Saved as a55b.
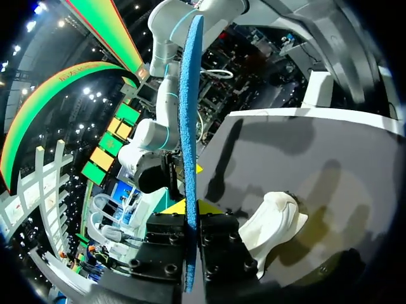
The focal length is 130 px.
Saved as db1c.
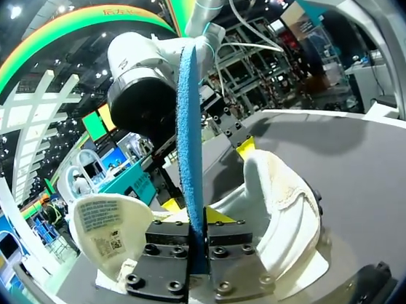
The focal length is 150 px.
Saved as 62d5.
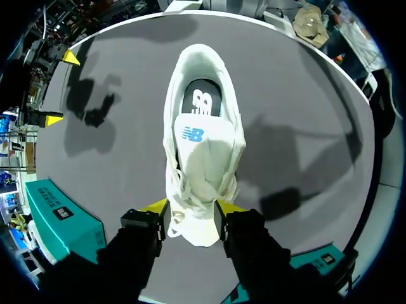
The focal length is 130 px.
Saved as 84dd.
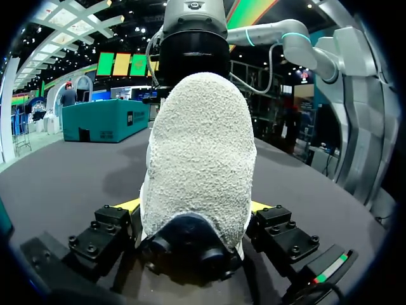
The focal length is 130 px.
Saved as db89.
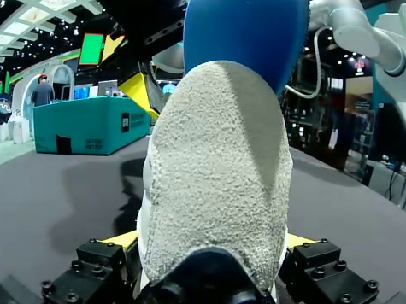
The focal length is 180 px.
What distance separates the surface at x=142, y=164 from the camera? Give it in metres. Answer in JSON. {"result_m": 0.35}
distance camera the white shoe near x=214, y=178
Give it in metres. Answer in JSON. {"result_m": 0.06}
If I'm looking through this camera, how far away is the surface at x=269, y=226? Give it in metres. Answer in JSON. {"result_m": 0.06}
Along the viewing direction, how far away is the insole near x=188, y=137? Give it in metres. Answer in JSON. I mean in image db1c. {"result_m": 0.08}
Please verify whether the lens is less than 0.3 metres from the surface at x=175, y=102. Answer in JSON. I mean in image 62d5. {"result": true}
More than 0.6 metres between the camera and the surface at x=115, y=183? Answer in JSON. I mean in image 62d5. {"result": false}
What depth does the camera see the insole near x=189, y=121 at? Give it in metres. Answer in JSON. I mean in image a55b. {"result_m": 0.07}
